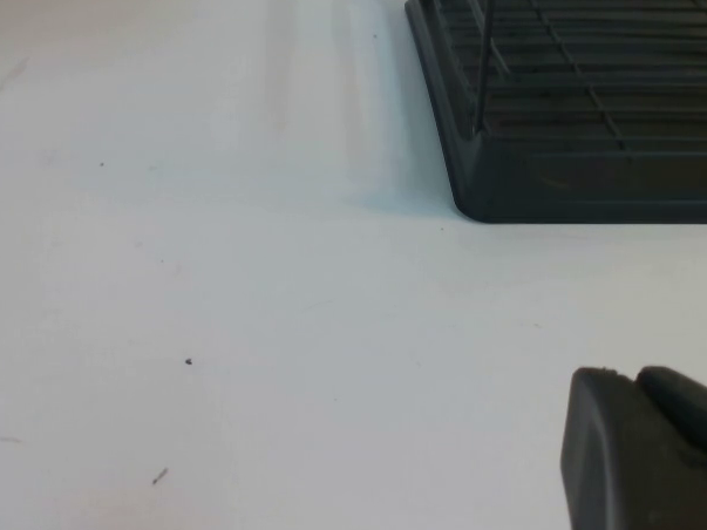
Depth check: is the white table at (222, 276) in front of point (684, 476) from the camera's point of view?
[a] Yes [b] No

[b]

how much behind point (291, 368) is point (96, 154)
[a] 84 millimetres [b] 130 millimetres

[b]

the depth at point (579, 195)?
[a] 364 millimetres [b] 631 millimetres

[a]

Depth of point (101, 145) from the viewer?
[a] 434 millimetres [b] 212 millimetres

[a]

distance camera point (201, 238)
[a] 365 millimetres [b] 514 millimetres

[a]

Camera-to-point (376, 178) range?
[a] 408 millimetres [b] 686 millimetres

[a]

